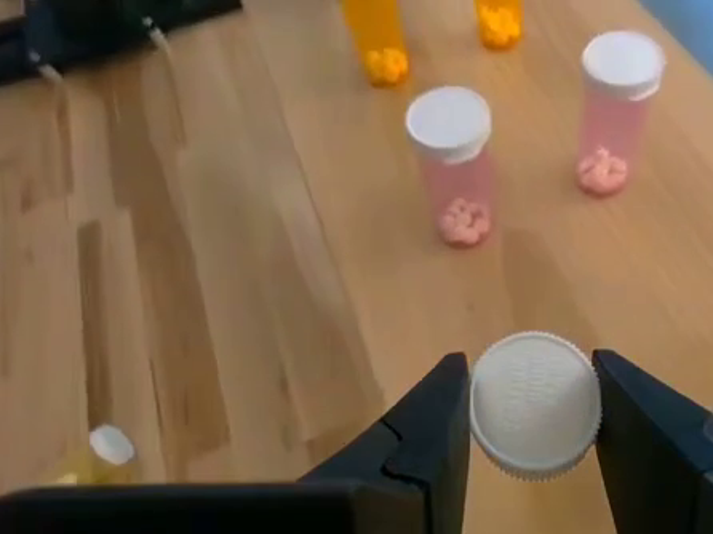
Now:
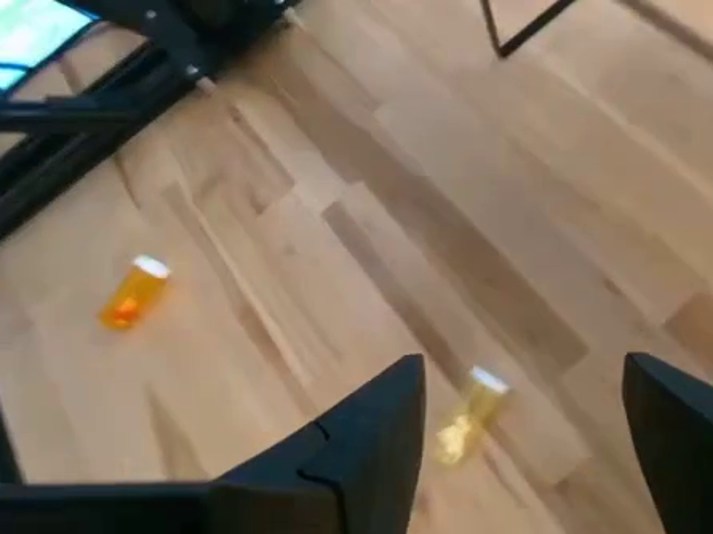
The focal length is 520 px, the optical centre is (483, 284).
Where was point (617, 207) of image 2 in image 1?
[330, 309]
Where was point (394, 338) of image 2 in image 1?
[66, 370]
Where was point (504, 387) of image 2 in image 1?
[127, 458]
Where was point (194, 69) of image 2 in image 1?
[37, 57]
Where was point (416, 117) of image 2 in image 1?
[209, 166]
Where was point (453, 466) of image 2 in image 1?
hidden
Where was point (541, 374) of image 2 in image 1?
[173, 453]
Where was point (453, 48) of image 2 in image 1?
[275, 115]
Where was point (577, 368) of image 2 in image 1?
[209, 458]
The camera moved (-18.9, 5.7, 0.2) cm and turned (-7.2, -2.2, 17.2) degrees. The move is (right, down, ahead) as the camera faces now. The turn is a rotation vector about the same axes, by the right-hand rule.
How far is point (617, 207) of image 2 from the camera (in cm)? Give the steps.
Match in image 1: (330, 309)
Lens distortion: small
With the camera's turn undone = (330, 309) rotated by (7.2, 2.2, -17.2) degrees = (356, 285)
Disparity in x = 356 − 617 = -261 px
Pixels from centre = 356 − 483 = -127 px
Depth = (focal length × move right − pixels from centre × move ahead) ÷ disparity = (520 × (-18.9) − (-127) × 0.2) ÷ (-261) = (-9828 − (-25.4)) ÷ (-261) = -9802.6 ÷ (-261) = 37.6 cm
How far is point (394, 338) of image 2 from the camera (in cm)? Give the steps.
Match in image 1: (66, 370)
Lens distortion: small
With the camera's turn undone = (66, 370) rotated by (7.2, 2.2, -17.2) degrees = (140, 413)
Disparity in x = 140 − 394 = -254 px
Pixels from centre = 140 − 483 = -343 px
Depth = (focal length × move right − pixels from centre × move ahead) ÷ disparity = (520 × (-18.9) − (-343) × 0.2) ÷ (-254) = (-9828 − (-68.6)) ÷ (-254) = -9759.4 ÷ (-254) = 38.4 cm
